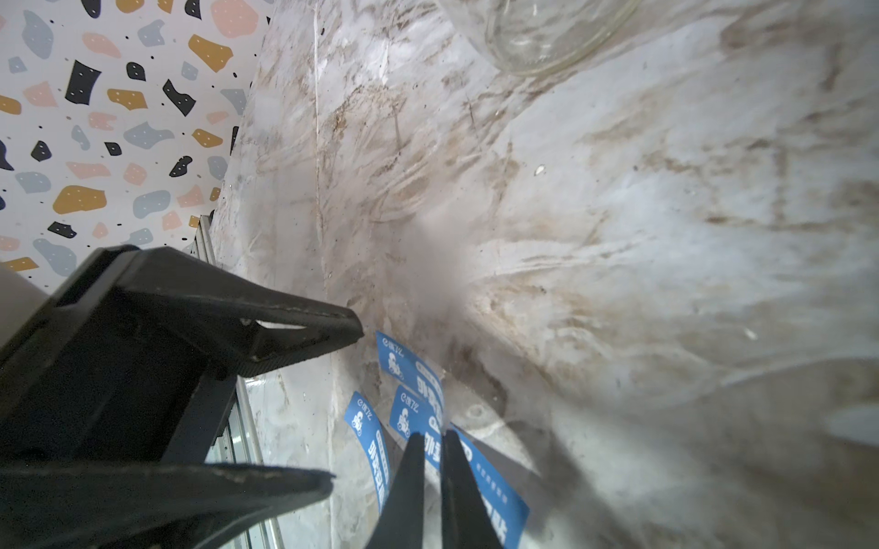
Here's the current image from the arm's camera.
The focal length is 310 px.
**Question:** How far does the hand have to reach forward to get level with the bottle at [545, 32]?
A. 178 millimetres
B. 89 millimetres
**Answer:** B

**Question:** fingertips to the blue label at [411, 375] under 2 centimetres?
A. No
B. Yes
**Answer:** A

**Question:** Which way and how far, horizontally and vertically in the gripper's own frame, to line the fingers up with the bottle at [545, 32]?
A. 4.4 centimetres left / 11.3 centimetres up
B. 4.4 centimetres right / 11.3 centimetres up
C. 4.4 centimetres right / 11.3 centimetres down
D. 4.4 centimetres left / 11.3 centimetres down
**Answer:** B

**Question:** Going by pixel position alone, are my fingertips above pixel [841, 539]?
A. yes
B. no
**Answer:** A

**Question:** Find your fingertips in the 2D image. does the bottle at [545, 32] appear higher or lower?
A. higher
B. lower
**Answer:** A

